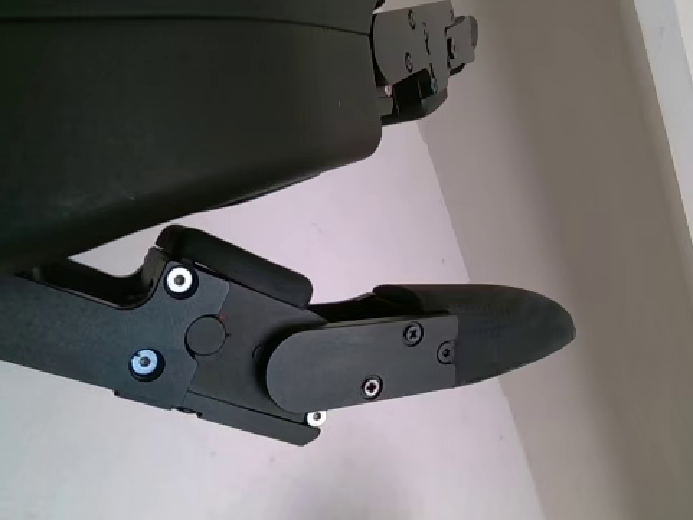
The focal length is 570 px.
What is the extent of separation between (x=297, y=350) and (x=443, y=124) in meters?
0.432

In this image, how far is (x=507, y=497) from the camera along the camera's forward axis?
1.397 ft

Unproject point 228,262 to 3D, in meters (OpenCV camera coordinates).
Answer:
(-0.017, 0.000, 0.080)

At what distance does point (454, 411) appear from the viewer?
1.284 ft

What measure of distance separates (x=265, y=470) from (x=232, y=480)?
1.9 cm

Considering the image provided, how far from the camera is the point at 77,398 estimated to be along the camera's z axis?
0.166 metres

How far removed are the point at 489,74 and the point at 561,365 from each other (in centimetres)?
25.3

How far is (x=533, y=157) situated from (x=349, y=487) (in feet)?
1.012

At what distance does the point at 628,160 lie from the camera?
16.65 inches

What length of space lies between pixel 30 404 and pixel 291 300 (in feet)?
0.364

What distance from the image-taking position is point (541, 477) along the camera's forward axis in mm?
512

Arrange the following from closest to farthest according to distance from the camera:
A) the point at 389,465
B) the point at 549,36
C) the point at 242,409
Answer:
the point at 242,409 < the point at 389,465 < the point at 549,36

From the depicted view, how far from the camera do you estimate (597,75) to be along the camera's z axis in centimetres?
41.8

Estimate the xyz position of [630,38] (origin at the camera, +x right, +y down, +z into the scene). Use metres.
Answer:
(0.197, -0.154, 0.399)

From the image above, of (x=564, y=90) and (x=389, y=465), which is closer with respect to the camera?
(x=389, y=465)

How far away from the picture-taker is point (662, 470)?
47.4 cm

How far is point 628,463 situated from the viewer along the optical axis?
485mm

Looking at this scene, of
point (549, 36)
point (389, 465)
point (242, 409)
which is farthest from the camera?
point (549, 36)

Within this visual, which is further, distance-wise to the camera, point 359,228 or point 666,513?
point 666,513

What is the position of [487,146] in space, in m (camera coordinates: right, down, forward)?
(0.117, -0.094, 0.474)

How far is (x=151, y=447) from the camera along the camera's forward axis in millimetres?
183

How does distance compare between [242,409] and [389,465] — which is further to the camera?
[389,465]

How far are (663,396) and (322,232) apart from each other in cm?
32.8
